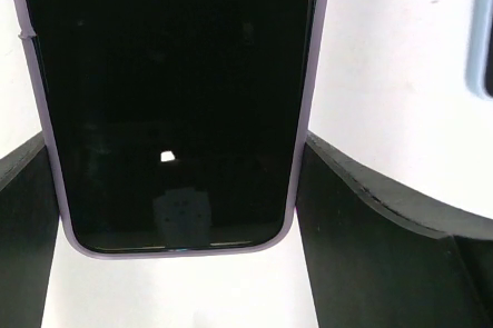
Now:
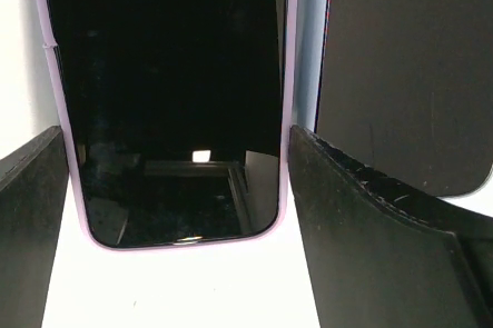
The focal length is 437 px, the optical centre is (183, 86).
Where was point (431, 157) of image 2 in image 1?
out of view
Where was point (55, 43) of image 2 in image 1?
moved
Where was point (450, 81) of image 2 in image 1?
out of view
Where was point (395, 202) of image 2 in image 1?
on the gripper
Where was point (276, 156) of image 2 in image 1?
on the gripper
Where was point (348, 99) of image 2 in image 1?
out of view
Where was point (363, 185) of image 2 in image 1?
on the gripper
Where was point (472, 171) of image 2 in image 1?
out of view
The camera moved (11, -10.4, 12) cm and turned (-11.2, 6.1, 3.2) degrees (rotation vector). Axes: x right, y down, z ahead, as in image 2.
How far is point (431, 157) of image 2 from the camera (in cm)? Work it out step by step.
Same point in image 1: out of view, so can't triangulate
Estimated depth ~ 16.2 cm
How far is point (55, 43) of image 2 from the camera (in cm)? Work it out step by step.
Same point in image 1: it moved, so can't triangulate
Estimated depth ~ 13.3 cm
